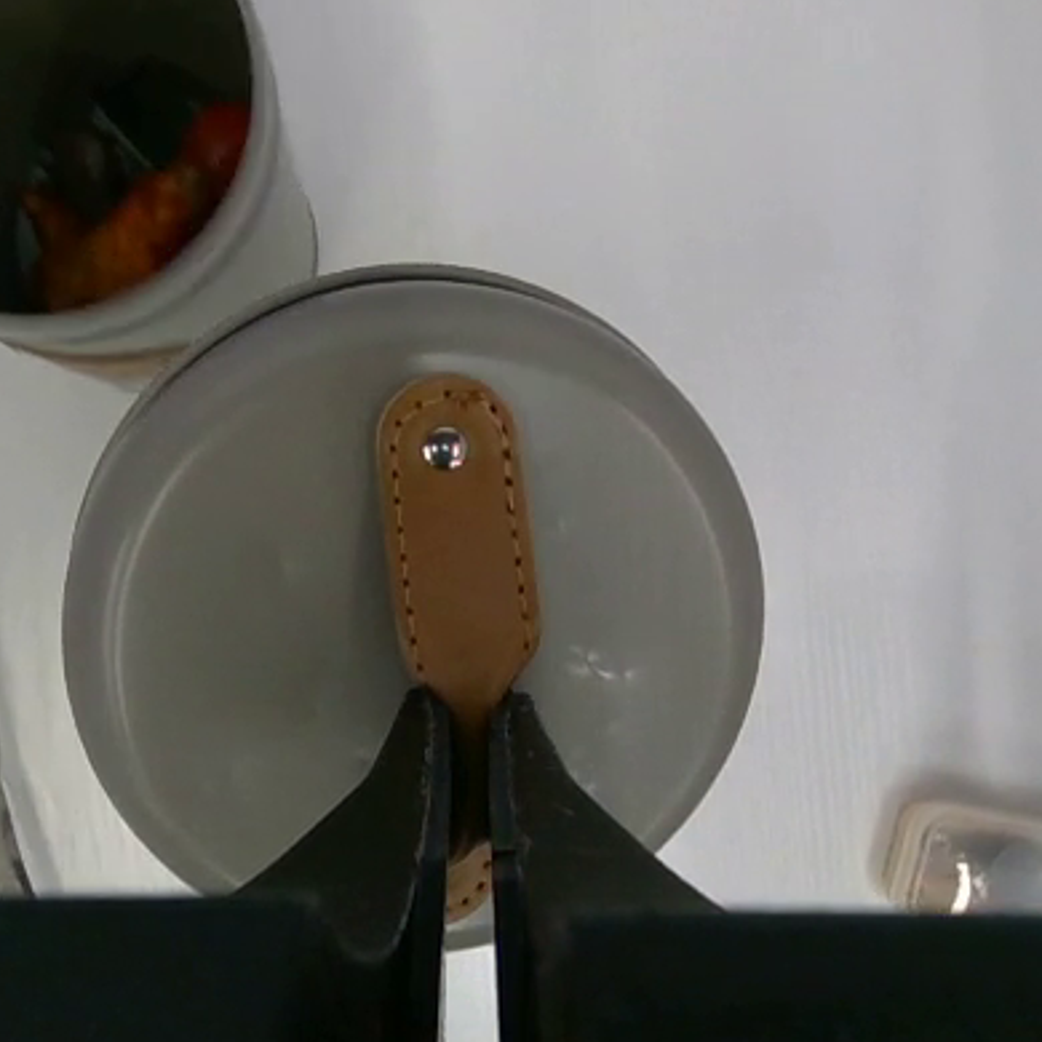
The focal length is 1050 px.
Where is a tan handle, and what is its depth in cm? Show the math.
Position in the image: (458, 543)
Edges: (405, 652), (537, 635)
Apparent span = sqrt((537 - 405)^2 + (652 - 635)^2) = 133 px
True span ≈ 1.8 cm
Depth = focal length * true span / apparent span = 1050 * 1.8 / 133 = 14.2 cm
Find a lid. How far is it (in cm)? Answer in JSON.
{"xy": [233, 666], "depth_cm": 14.8}
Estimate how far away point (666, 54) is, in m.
0.385
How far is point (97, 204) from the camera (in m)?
0.340
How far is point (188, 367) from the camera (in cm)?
14.0
